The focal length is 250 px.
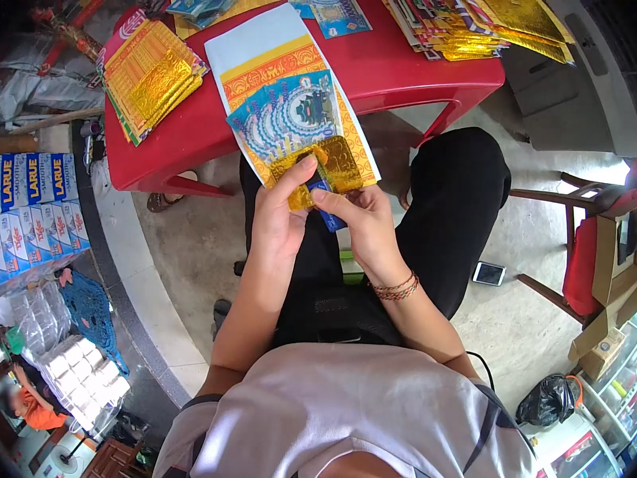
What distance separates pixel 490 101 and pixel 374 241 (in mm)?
862

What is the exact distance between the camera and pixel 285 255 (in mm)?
282

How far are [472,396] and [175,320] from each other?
44.43 inches

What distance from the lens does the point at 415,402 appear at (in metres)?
0.171

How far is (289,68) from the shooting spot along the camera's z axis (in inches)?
9.32

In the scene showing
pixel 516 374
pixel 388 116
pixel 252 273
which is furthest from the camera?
pixel 516 374

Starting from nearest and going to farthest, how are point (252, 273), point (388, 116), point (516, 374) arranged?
point (252, 273) → point (388, 116) → point (516, 374)

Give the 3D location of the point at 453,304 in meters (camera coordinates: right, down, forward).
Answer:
(0.223, 0.108, 0.352)

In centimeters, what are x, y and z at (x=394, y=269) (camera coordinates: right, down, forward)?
(8.5, 3.5, 26.6)

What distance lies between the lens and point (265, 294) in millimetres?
288

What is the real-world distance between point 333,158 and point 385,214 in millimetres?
84

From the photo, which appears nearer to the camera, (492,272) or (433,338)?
(433,338)

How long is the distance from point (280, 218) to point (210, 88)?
0.647 ft

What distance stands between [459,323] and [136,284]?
1.421 metres

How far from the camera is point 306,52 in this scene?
23.0 cm

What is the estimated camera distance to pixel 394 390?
185 millimetres

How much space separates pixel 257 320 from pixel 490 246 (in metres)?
0.866

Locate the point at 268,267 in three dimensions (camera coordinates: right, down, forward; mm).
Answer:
(-57, 33, 276)

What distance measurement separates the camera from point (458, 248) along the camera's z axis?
30.0 centimetres

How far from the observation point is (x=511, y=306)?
80.5 cm

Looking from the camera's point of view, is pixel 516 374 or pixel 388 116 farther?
pixel 516 374

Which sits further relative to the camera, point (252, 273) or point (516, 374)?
point (516, 374)

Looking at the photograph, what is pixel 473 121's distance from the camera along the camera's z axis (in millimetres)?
632
